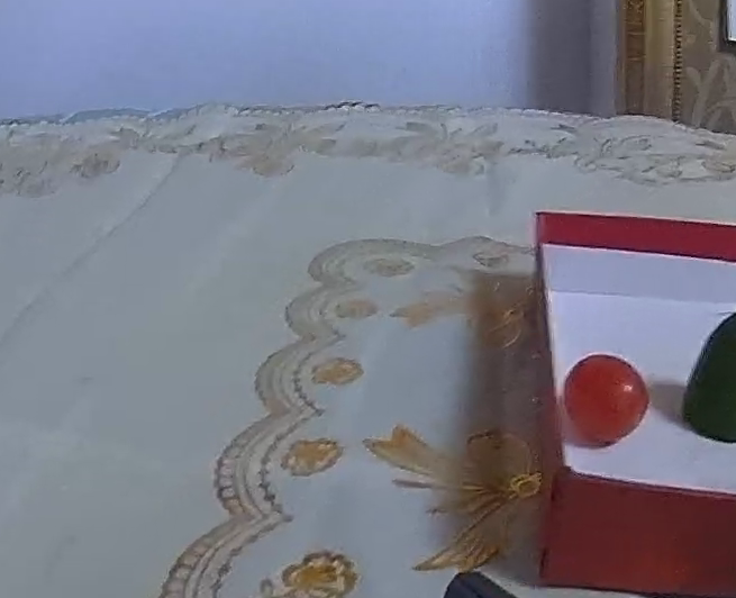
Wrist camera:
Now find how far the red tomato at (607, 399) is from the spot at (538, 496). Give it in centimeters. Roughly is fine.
It's about 4 centimeters.

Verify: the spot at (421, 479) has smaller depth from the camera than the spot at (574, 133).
Yes.

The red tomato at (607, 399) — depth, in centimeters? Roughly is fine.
Roughly 25 centimeters from the viewpoint.

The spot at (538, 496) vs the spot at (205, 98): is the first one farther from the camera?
No.

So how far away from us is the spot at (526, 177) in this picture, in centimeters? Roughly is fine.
Roughly 51 centimeters.

